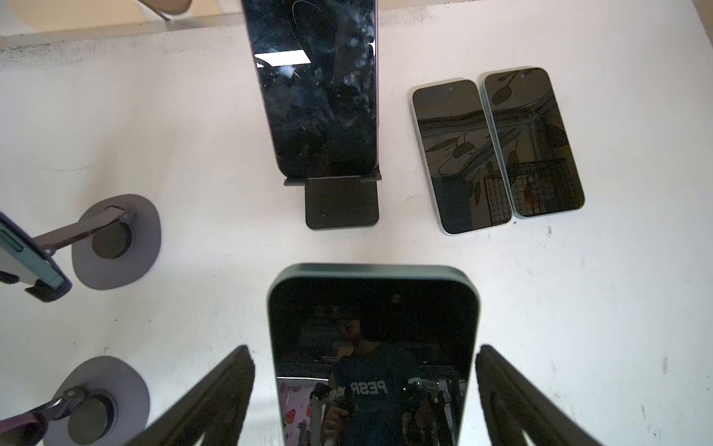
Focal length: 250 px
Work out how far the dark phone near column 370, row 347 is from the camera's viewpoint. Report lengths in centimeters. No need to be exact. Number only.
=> 9
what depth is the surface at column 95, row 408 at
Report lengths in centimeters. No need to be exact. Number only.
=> 21
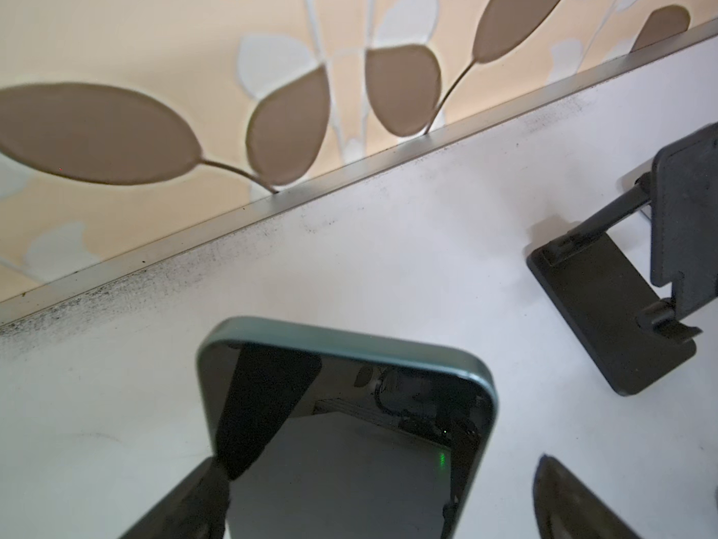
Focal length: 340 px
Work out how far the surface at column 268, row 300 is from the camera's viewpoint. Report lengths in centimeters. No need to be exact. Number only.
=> 27
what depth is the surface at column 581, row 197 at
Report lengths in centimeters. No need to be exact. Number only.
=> 29
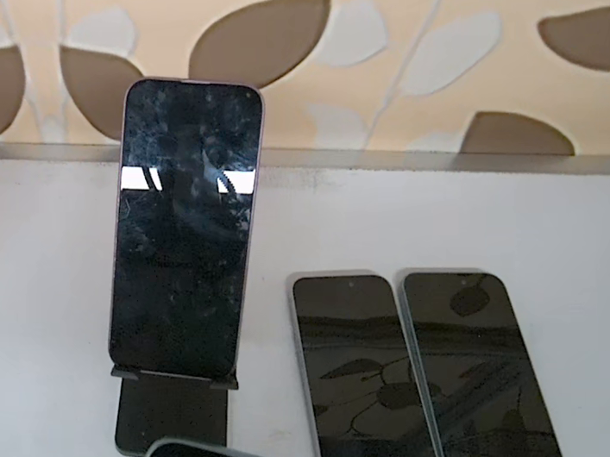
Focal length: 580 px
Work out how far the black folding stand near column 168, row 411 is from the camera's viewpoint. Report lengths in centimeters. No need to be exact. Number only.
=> 36
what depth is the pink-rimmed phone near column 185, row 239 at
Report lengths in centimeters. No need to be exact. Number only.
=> 30
